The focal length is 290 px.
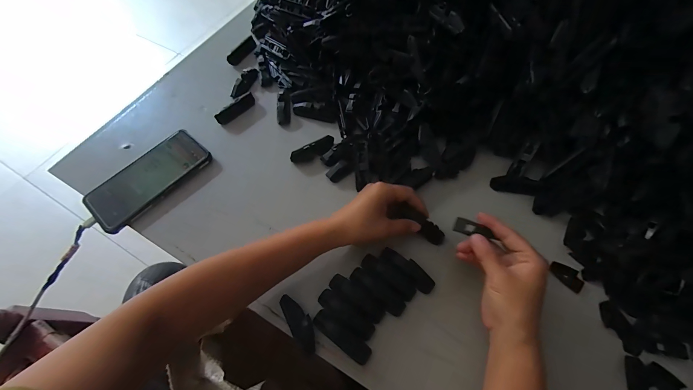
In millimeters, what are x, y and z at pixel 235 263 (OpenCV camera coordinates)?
(-110, 68, 291)

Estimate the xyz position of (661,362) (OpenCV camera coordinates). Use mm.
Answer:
(346, 184, 324)

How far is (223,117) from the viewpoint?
0.492m

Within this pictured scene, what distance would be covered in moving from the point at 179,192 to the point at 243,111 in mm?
171

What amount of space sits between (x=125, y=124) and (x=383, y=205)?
463 mm

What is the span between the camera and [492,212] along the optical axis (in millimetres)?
414

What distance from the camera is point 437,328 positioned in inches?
13.57

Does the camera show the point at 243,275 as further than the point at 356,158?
No

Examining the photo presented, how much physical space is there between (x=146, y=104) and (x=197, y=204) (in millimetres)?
221

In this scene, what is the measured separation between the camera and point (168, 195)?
429 mm

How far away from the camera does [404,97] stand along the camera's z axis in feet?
1.490

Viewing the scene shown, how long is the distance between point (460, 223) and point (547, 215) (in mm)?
144

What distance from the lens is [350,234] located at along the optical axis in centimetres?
34.1

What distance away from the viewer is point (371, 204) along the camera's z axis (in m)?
0.348

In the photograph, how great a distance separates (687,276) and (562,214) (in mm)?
132

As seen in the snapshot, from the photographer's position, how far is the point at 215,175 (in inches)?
17.77

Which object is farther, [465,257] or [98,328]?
[465,257]

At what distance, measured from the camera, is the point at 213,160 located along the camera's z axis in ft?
1.486

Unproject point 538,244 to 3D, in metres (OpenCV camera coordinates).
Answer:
(0.251, 0.065, 0.386)

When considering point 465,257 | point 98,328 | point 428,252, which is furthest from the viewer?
point 428,252

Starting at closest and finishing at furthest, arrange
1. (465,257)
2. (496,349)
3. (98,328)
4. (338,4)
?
1. (98,328)
2. (496,349)
3. (465,257)
4. (338,4)

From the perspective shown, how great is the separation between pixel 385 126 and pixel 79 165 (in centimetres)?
52.8

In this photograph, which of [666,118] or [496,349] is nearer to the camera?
[496,349]
